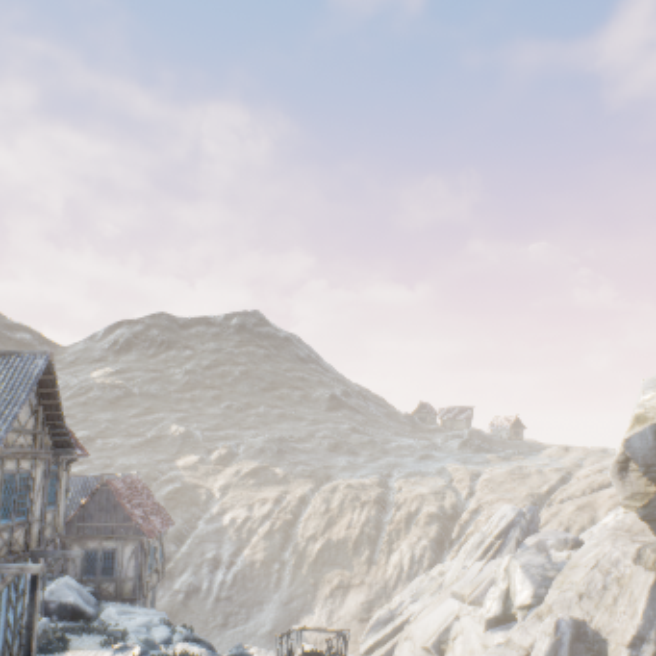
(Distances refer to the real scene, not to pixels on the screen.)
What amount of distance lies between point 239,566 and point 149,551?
92.1ft

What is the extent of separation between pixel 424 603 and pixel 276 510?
2489 centimetres

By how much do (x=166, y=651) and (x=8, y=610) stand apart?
250 inches

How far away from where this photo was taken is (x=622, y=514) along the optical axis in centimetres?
3967

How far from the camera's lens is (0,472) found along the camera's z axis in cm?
1686

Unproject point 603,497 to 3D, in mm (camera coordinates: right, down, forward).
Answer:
(26275, 16363, 58397)

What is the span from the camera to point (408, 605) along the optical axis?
162 ft

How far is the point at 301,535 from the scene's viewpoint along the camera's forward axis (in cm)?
6323

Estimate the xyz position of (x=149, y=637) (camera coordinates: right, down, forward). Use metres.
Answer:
(-6.48, 11.28, 22.00)

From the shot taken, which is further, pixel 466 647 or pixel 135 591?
pixel 466 647

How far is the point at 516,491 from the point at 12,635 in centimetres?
5884

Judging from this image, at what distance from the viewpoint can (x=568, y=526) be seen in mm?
54642

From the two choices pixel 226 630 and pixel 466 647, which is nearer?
pixel 466 647

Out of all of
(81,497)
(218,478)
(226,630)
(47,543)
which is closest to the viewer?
(47,543)

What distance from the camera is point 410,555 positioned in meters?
57.4

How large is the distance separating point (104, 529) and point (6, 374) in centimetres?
1577

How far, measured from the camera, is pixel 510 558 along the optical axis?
136ft

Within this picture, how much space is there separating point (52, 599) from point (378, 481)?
175 feet

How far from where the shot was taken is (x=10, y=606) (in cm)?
1764

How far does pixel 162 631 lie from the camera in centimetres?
2368

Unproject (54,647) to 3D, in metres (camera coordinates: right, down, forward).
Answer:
(-9.89, 11.62, 21.98)

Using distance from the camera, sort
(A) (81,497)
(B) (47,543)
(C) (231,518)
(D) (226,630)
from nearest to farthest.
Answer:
(B) (47,543) → (A) (81,497) → (D) (226,630) → (C) (231,518)

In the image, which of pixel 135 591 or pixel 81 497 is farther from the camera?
pixel 81 497
